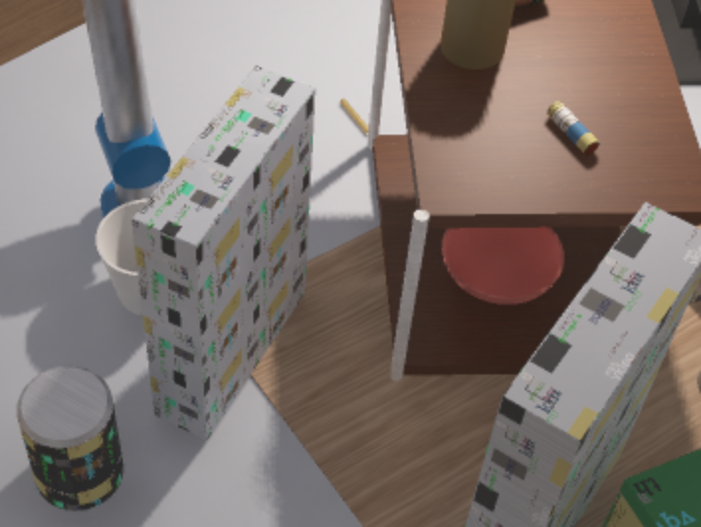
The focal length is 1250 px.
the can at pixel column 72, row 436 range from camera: 36.7 inches.
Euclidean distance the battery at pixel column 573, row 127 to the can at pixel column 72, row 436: 17.9 inches.
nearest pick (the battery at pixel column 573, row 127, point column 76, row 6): The battery at pixel column 573, row 127.
